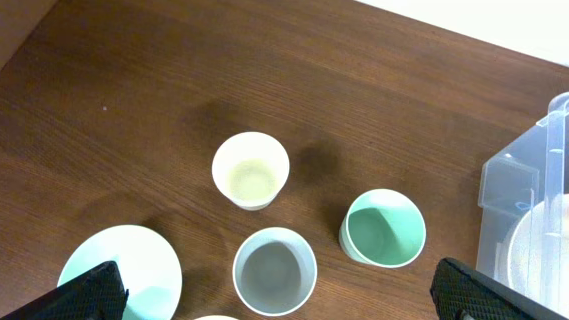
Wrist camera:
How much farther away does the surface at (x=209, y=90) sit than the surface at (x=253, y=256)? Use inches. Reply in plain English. That's about 3.2 inches.
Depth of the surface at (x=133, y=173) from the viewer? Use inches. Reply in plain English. It's roughly 16.1 inches from the lens.
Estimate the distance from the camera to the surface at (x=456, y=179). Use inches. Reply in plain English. 16.9 inches, roughly.
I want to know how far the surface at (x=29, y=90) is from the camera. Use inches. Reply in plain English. 17.4 inches.
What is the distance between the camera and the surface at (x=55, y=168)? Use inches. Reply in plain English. 15.9 inches, roughly.
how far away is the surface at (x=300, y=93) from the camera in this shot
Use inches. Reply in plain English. The depth is 18.3 inches.
